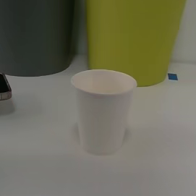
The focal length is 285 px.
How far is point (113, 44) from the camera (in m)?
0.486
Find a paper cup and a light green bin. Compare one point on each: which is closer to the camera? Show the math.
Paper cup: at (103, 109), depth ~ 29.0 cm
Light green bin: at (135, 7), depth ~ 44.5 cm
Depths: 29.0 < 44.5
Closer: paper cup
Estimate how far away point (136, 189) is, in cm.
28.6
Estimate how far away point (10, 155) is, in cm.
32.0
